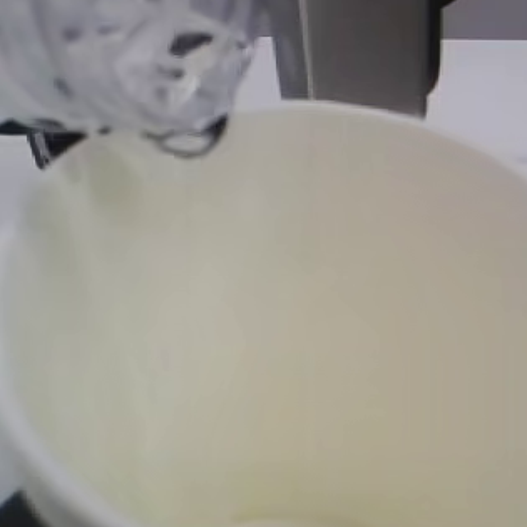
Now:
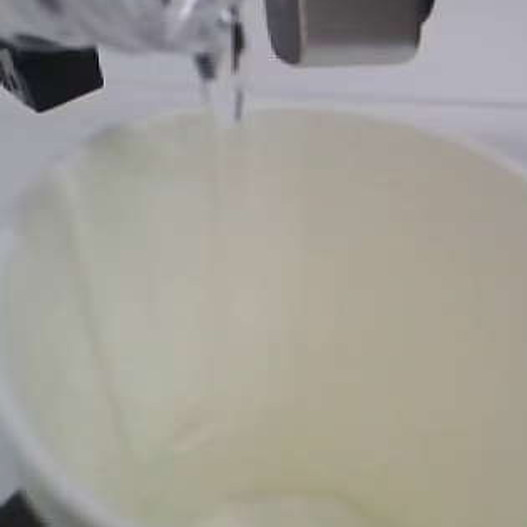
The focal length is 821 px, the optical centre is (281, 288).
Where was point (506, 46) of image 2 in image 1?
[514, 101]
